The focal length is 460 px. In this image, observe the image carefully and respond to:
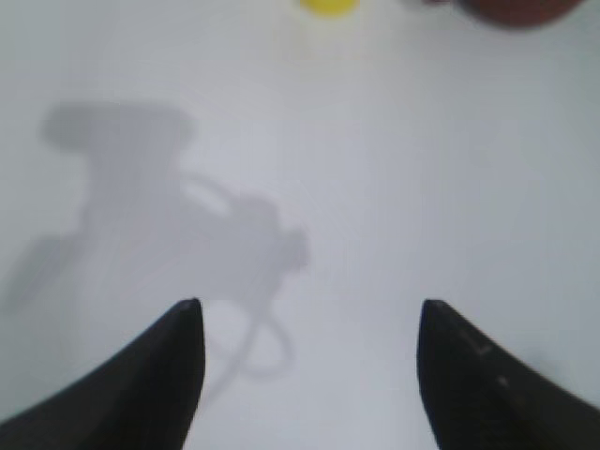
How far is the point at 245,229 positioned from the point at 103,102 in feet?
0.378

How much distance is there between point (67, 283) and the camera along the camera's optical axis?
0.837 feet

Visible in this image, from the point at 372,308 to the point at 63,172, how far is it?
0.195 m

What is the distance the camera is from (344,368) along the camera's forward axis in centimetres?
25.7

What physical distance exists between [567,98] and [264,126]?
200 millimetres

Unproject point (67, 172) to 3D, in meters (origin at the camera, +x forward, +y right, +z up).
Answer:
(0.268, -0.134, 0.022)

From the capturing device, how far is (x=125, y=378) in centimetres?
7.9

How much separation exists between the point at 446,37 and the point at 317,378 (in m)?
0.232

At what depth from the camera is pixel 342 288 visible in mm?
267

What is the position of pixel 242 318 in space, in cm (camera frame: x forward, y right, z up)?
(25.9, -3.2, -6.1)

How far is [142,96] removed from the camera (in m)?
0.282

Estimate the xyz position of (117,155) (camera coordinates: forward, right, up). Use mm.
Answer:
(273, -107, 32)

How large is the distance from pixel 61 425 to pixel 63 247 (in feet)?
0.710

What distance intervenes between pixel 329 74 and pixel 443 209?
4.39 inches

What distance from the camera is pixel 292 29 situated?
0.988 feet

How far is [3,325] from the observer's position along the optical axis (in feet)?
0.814

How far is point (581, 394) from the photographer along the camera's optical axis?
265 mm

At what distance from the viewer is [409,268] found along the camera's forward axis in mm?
272
